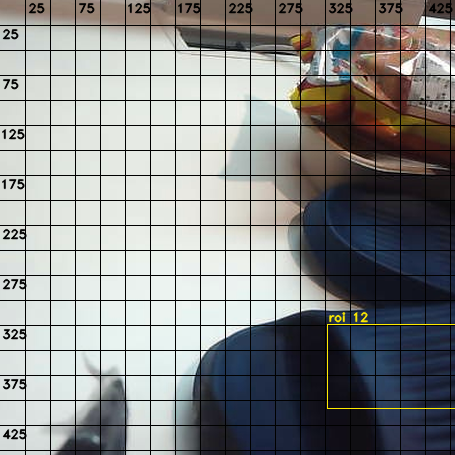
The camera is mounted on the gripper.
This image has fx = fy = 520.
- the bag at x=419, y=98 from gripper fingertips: 11.1in
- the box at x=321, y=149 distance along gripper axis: 10.2in
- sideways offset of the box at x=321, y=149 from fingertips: 3.2in right
